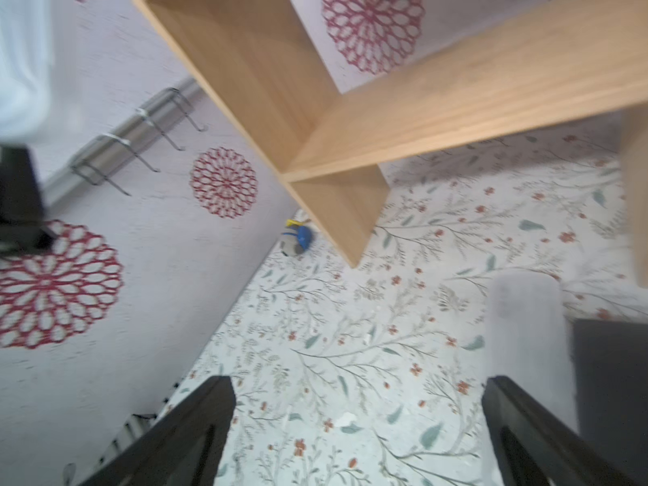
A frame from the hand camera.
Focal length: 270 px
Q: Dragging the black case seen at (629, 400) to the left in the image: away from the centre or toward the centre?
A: Toward the centre
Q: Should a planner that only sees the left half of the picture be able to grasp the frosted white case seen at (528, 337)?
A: No
